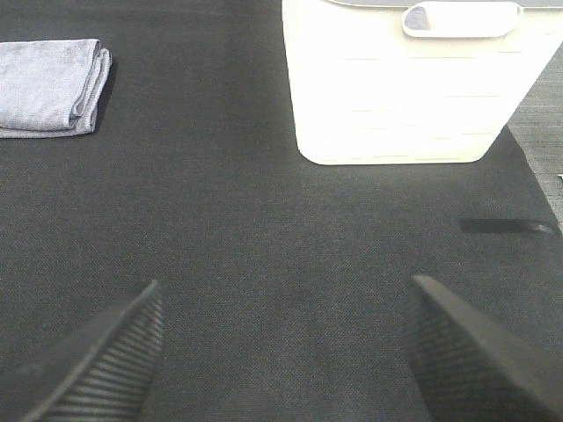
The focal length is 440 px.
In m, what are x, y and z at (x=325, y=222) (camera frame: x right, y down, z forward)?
(0.044, 0.027, 0.438)

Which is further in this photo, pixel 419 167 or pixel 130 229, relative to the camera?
pixel 419 167

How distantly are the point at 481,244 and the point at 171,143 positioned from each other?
1.127 ft

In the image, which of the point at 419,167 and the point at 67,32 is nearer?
the point at 419,167

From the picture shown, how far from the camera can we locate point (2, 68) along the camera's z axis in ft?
1.770

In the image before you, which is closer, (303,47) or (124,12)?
(303,47)

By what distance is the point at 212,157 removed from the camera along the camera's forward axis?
0.489 m

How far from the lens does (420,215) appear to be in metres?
0.448

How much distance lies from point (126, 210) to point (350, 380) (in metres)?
0.262

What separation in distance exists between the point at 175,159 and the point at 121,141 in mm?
68

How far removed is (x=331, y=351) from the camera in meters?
0.357

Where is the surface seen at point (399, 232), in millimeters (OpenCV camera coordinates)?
(116, 36, 434)

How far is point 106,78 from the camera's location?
0.549 metres

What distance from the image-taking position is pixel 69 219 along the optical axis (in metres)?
0.428

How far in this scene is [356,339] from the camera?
0.364 metres

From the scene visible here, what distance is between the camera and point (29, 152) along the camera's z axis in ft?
1.582

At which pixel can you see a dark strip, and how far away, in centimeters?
[509, 225], 44.3 centimeters

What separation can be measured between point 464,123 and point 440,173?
0.071 meters
